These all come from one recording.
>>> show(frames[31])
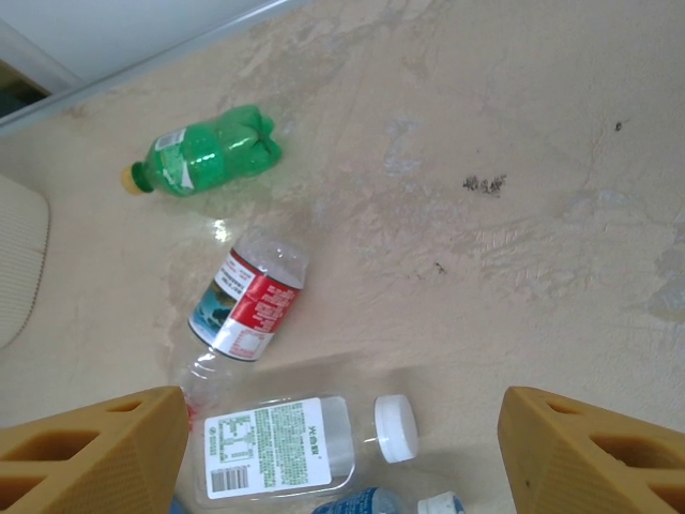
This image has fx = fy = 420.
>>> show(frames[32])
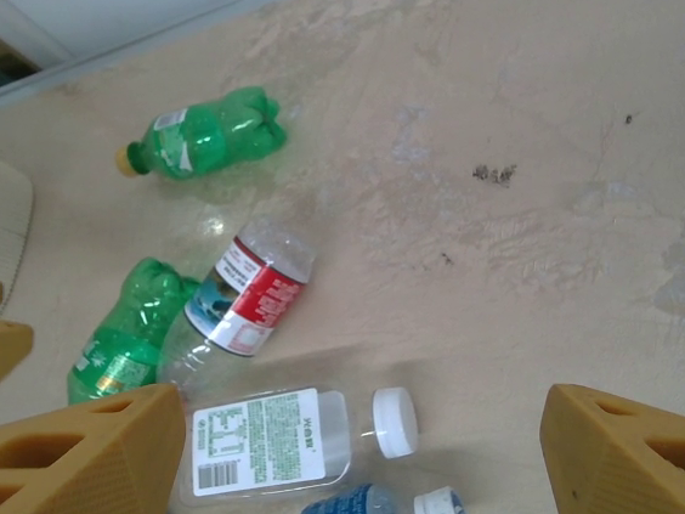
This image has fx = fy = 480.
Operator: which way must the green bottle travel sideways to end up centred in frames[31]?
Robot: right
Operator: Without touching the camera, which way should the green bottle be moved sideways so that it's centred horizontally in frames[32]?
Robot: right
